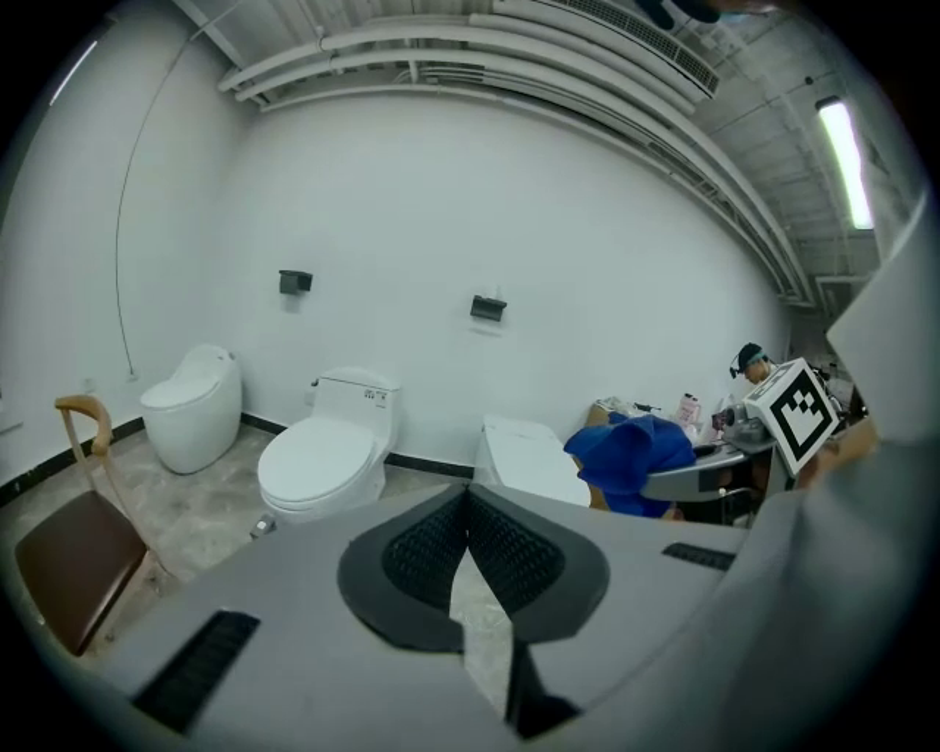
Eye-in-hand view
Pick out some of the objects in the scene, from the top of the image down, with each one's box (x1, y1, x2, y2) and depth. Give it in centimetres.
- black toilet paper holder: [279, 270, 313, 295]; 99.4 cm
- black toilet paper holder: [470, 295, 507, 322]; 112.3 cm
- white toilet: [258, 367, 400, 524]; 62.4 cm
- blue cloth: [564, 413, 695, 517]; 17.8 cm
- white toilet: [473, 414, 590, 507]; 87.5 cm

